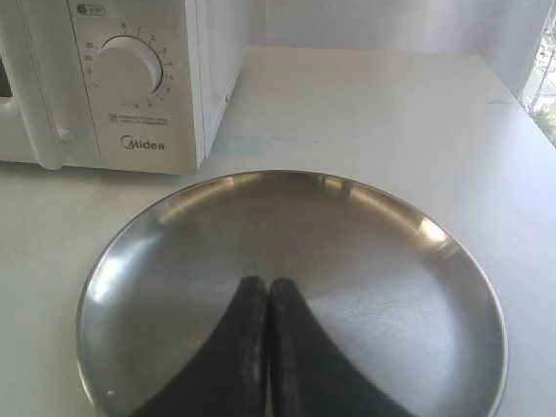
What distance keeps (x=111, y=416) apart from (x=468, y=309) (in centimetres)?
21.3

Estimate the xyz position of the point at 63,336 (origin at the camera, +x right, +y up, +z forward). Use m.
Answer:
(-0.129, -0.077, 0.294)

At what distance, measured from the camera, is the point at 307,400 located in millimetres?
70

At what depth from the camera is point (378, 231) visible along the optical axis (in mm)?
368

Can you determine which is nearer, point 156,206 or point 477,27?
point 156,206

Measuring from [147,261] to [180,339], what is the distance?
0.068 meters

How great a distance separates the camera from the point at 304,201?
1.272 ft

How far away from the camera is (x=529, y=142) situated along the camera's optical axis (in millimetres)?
495

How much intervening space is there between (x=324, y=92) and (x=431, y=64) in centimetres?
18.3

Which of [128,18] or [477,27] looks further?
[477,27]

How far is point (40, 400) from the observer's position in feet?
0.857

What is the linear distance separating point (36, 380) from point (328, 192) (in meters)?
0.238

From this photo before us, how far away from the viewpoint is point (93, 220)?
37.9 cm

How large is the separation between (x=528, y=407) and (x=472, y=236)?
13.8 centimetres

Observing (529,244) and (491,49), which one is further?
(491,49)

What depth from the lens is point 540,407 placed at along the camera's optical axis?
0.883 ft

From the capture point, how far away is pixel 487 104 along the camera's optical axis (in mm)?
563

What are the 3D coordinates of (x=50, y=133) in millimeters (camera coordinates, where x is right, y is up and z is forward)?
(-169, 55, 354)

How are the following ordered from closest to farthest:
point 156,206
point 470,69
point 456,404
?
point 456,404
point 156,206
point 470,69

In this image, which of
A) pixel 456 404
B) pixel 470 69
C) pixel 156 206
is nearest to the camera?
pixel 456 404

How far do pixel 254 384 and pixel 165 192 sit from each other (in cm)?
35.0

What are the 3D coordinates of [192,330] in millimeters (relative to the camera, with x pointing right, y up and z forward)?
(-51, -72, 291)

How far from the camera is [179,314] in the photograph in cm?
29.9
